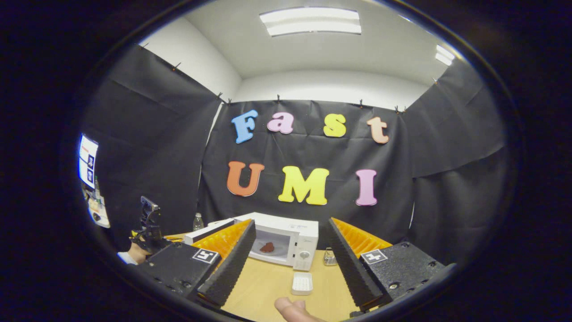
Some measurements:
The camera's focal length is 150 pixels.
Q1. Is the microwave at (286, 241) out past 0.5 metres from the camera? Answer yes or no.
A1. Yes.

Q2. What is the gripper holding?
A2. Nothing, its jaws are open

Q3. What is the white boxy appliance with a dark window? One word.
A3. Microwave

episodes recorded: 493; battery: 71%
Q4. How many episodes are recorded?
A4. 493 episodes

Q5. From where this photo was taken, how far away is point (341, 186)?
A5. Around 0.977 metres.

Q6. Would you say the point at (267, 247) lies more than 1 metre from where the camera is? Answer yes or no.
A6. No.

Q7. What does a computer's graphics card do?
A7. It processes and renders images for output to a display.

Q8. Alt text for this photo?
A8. A fisheye view of a gripper over a wooden table, with colourful letters on a black curtain behind.

